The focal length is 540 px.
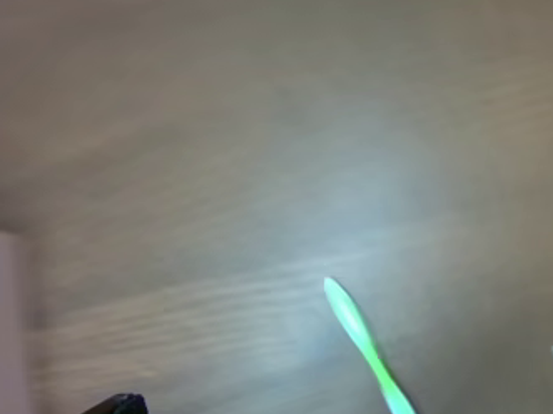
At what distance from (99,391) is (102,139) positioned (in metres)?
0.181

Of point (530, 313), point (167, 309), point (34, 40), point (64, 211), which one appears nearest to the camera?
point (530, 313)

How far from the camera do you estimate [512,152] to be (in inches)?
14.33

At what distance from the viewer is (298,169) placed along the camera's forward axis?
0.395 meters

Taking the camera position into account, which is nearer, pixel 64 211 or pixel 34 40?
pixel 64 211

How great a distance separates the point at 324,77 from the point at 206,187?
0.118 meters

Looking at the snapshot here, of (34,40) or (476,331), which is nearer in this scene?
(476,331)

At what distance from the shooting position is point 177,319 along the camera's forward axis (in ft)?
1.290

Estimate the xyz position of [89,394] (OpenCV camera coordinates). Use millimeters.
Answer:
(-127, 131, 397)

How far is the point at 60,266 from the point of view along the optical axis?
0.419m

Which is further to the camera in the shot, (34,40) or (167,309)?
(34,40)

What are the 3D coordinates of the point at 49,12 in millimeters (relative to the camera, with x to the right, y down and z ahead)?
(-171, -149, 460)

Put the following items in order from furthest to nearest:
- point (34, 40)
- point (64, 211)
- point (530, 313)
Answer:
point (34, 40), point (64, 211), point (530, 313)

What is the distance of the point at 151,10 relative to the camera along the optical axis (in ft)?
1.451

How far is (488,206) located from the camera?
1.184ft

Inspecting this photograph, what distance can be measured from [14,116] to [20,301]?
141mm

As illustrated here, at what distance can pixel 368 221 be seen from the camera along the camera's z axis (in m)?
0.377

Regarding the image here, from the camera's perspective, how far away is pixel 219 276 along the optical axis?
392mm

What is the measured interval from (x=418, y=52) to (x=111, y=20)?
0.236 m

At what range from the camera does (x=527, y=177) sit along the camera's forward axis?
1.176ft

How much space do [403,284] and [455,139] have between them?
0.110m

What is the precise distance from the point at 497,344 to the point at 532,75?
0.194 meters

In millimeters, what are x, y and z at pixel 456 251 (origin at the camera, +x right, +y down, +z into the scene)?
(125, 31, 360)
